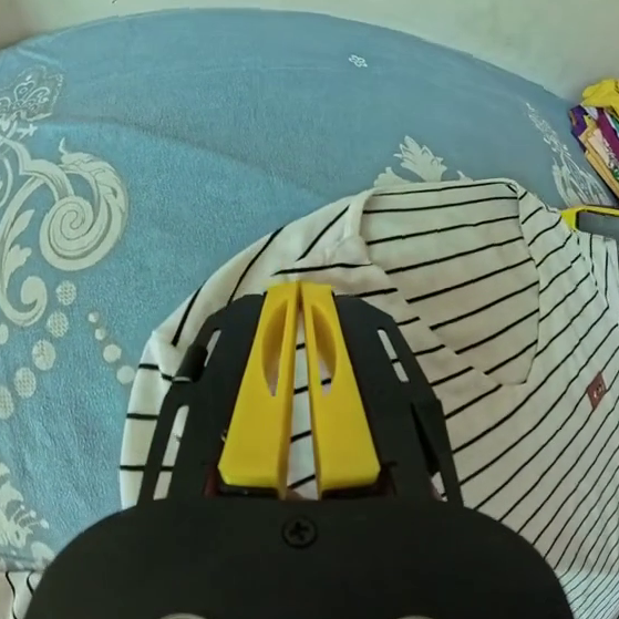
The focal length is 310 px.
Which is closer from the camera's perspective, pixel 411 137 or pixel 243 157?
pixel 243 157

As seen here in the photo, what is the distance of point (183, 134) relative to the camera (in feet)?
1.069

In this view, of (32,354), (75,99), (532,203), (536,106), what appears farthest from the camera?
(536,106)

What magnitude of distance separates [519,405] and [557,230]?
0.344 metres

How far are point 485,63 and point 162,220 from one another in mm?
1011

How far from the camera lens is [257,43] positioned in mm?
414

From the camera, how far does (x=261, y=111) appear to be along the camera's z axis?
14.38 inches

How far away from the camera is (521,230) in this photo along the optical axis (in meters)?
0.427

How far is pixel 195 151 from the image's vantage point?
323 millimetres

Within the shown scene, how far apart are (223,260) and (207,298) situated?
0.180ft

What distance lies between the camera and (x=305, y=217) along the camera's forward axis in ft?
1.043

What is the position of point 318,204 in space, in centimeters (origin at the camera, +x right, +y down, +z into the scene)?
(1.0, -11.9, 33.9)

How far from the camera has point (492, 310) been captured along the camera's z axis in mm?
356

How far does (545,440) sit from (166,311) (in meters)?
0.476

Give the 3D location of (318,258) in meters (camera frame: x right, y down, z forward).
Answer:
(0.009, -0.051, 0.306)

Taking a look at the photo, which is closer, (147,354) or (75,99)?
(147,354)

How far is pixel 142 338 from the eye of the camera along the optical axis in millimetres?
255

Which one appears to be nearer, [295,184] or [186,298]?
[186,298]

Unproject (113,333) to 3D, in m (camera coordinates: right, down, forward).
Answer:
(-0.178, 0.023, 0.249)

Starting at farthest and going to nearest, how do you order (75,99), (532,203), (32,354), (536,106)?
1. (536,106)
2. (532,203)
3. (75,99)
4. (32,354)

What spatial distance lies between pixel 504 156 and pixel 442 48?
0.402 m

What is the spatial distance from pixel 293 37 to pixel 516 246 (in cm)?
53.5

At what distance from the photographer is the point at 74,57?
32.7 centimetres
